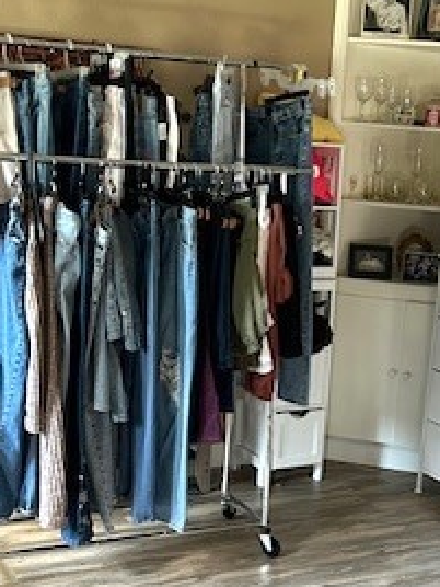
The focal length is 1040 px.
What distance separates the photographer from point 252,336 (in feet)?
11.9

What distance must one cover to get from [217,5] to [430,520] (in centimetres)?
230

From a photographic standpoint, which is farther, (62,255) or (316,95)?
(316,95)

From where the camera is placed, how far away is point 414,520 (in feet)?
13.8

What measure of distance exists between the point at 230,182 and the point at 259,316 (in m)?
0.53

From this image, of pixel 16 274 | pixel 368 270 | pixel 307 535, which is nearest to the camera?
pixel 16 274

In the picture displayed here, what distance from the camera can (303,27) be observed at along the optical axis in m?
4.70

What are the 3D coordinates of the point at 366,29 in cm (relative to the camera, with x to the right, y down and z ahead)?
(66, -116, 476)

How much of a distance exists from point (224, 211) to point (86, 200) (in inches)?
18.3

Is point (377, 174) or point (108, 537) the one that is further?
point (377, 174)

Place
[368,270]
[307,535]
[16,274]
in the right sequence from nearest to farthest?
[16,274] < [307,535] < [368,270]

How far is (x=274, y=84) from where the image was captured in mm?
4535

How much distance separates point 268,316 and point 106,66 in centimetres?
100

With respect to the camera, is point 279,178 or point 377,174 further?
point 377,174

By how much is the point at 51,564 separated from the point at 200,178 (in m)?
1.48

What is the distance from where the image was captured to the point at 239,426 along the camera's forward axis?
4.41m

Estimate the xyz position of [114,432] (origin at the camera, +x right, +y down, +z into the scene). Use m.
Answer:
(-0.37, 0.49, 3.68)

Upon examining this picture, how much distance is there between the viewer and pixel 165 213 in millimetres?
3530

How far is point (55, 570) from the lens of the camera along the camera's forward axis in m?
3.65

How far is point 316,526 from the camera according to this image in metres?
4.12

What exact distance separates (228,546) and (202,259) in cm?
111

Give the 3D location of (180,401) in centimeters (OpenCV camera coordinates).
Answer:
(-13, 37, 359)

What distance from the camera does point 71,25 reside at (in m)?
4.24
